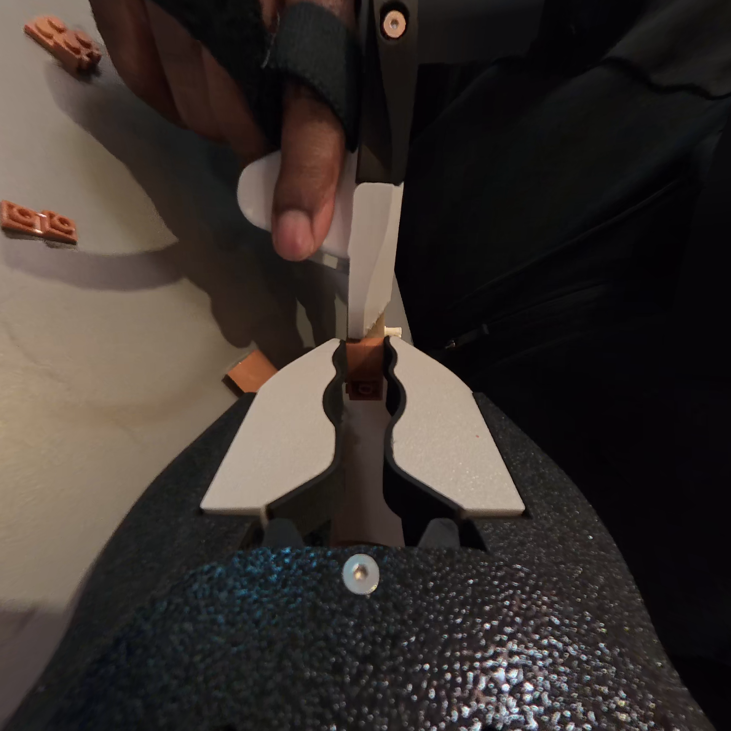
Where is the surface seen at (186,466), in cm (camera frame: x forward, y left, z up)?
(7.1, 4.1, -2.3)

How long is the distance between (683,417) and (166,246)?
26.5cm

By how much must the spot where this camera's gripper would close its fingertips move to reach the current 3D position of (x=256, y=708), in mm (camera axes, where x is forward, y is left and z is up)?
(-106, 12, -52)

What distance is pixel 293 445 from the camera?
7.6 centimetres

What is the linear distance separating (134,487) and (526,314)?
0.22 metres

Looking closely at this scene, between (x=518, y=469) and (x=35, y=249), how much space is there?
0.16 metres

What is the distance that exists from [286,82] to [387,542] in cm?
20.1

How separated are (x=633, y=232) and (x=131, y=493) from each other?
267 millimetres

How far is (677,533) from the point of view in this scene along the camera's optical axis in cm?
16.0

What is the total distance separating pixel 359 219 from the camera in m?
0.10

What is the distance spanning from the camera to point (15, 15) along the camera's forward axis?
11.7 cm

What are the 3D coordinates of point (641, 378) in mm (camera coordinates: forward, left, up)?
(171, -154, -7)

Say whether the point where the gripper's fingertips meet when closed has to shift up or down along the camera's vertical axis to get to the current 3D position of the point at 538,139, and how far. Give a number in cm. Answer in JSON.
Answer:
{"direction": "up", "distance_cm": 14.6}

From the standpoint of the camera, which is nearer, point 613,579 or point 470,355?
point 613,579

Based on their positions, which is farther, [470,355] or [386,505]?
[470,355]

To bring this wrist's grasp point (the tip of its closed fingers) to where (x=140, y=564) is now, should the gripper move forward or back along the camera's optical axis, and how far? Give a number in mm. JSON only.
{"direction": "back", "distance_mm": 89}

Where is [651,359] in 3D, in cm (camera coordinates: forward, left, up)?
(16.8, -15.7, 0.3)

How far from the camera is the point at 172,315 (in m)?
0.12

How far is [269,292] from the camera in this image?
16.7 cm

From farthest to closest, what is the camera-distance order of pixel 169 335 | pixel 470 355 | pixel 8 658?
pixel 470 355 > pixel 169 335 > pixel 8 658

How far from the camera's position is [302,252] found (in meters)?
0.10

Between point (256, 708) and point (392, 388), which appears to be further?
point (392, 388)

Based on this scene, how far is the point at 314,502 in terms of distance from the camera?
0.07 meters

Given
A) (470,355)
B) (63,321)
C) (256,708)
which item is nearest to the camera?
(256,708)

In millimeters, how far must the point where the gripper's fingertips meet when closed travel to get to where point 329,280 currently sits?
87

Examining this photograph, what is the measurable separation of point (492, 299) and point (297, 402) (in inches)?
7.30

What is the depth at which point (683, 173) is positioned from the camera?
0.541 ft
